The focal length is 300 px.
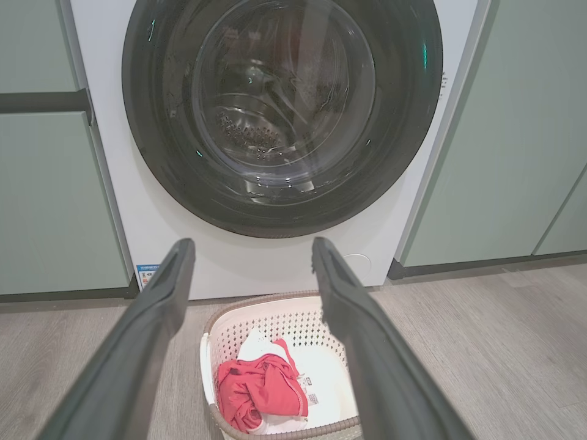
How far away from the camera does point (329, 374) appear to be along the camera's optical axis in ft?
1.994

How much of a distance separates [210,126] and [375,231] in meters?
0.421

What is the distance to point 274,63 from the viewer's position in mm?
475

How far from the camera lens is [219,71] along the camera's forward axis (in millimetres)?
462

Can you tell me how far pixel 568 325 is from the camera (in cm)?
79.4

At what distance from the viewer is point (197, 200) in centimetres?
51.7

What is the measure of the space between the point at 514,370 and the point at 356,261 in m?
0.394

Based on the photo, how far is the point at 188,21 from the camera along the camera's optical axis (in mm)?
382

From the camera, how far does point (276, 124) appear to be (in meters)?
0.535

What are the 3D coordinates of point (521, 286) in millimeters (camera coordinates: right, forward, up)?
(646, 904, -190)

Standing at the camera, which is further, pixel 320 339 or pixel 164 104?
pixel 320 339

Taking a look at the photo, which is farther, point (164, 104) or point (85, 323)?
point (85, 323)

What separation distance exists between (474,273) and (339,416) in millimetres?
628

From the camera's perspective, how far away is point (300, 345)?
642 mm

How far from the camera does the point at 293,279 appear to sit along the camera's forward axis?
0.732 m

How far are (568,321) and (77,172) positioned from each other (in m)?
1.165

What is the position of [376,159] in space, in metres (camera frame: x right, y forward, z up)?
(0.147, 0.546, 0.107)

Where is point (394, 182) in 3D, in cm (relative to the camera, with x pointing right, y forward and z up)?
(18.2, 56.7, 6.9)

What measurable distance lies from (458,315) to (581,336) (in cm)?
29.2

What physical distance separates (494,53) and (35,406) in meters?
1.034

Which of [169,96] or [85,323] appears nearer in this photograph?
[169,96]
